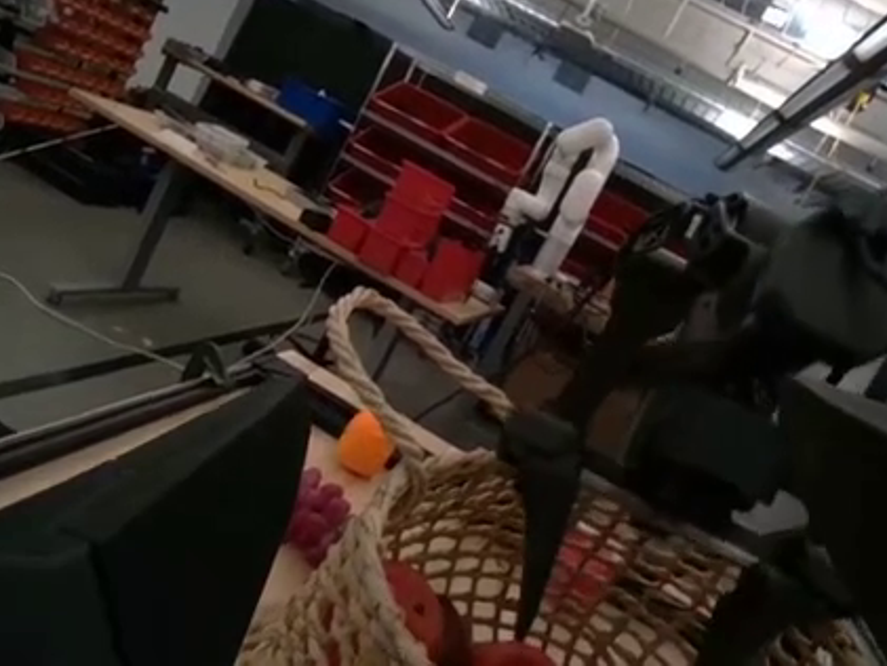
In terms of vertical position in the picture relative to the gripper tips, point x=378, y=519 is further down.
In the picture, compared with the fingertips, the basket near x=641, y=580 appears lower.
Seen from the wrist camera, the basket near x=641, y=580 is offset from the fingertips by 8.7 cm to the right.
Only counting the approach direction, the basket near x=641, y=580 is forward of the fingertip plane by 26.3 cm.
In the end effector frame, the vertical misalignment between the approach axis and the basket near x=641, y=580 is 27.6 cm down.
